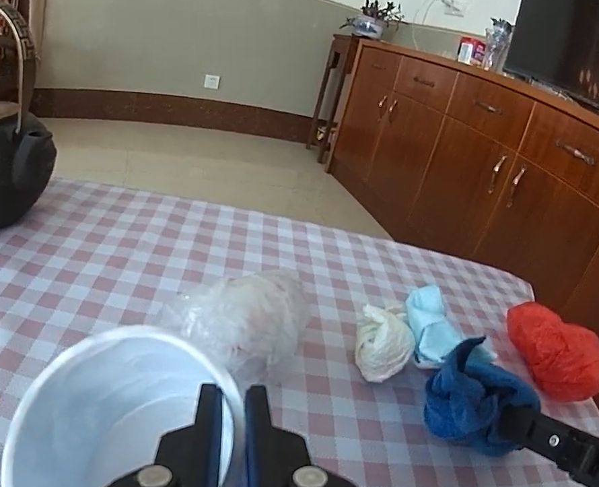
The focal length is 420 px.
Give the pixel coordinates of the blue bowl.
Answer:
[108,407]

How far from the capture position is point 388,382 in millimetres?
249

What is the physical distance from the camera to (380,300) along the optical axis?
33.3cm

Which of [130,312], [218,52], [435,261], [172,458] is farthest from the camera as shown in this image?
[218,52]

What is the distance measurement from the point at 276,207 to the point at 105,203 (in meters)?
1.33

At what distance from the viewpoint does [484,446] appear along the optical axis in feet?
0.66

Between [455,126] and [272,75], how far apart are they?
1421 mm

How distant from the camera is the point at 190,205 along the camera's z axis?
39.6cm

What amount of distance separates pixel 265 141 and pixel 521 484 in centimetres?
249.2

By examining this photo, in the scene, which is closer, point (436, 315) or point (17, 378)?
point (17, 378)

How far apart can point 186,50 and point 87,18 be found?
627 mm

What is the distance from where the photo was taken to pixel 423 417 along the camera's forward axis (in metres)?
0.23

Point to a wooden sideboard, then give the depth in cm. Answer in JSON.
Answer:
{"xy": [546, 172], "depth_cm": 100.6}

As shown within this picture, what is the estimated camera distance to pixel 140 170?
5.451 feet

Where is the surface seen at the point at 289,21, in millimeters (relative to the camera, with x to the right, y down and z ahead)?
(-12, -1366, 2269)

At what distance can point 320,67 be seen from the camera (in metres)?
2.47

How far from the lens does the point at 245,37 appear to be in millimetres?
2252

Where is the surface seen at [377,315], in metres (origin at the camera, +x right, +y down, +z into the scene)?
(0.048, 0.042, 0.243)

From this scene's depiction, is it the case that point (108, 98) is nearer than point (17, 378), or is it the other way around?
point (17, 378)
